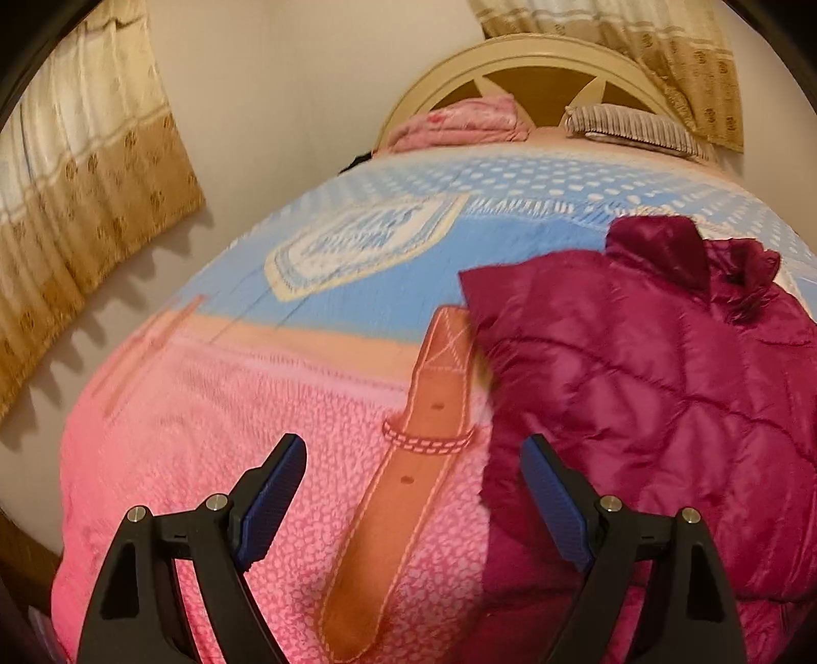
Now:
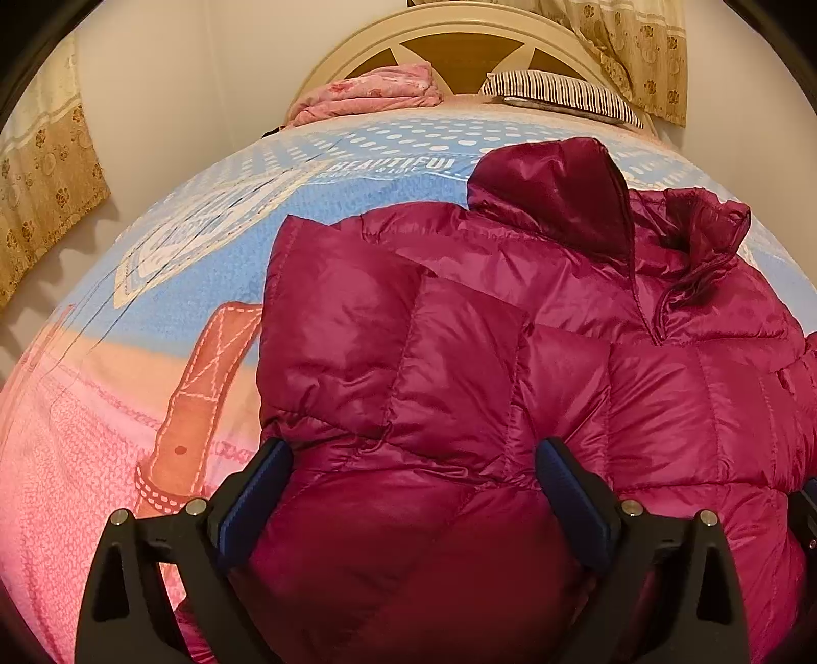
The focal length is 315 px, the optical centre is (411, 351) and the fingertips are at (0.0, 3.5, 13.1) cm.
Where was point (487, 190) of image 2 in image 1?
[622, 245]
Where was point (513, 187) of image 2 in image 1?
[639, 245]
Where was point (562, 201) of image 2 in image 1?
[670, 255]
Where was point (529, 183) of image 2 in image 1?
[649, 243]
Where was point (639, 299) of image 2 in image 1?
[714, 318]
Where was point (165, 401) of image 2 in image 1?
[407, 372]
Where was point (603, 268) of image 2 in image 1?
[693, 299]
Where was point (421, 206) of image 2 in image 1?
[578, 252]
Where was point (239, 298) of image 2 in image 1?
[453, 302]
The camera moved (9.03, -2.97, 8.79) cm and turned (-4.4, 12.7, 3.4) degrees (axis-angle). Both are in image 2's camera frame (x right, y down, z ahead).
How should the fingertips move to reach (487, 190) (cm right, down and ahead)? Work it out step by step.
Match in image 1: (622, 245)
Lens distortion: too large to triangulate
Depth ≈ 18.5 cm
Right of the camera ≈ 5.1 cm
Down from the camera ≈ -10.7 cm
Offset = (right, down, depth) - fingertips = (5.1, -10.7, 18.5) - (0.0, 3.5, 13.1) = (5.1, -14.2, 5.4) cm
If I closed now, would that point be between the fingertips? no
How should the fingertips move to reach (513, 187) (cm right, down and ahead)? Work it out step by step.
Match in image 1: (639, 245)
Lens distortion: too large to triangulate
Depth ≈ 16.5 cm
Right of the camera ≈ 6.2 cm
Down from the camera ≈ -9.9 cm
Offset = (right, down, depth) - fingertips = (6.2, -9.9, 16.5) - (0.0, 3.5, 13.1) = (6.2, -13.4, 3.4) cm
If I closed now, would that point be between the fingertips? no
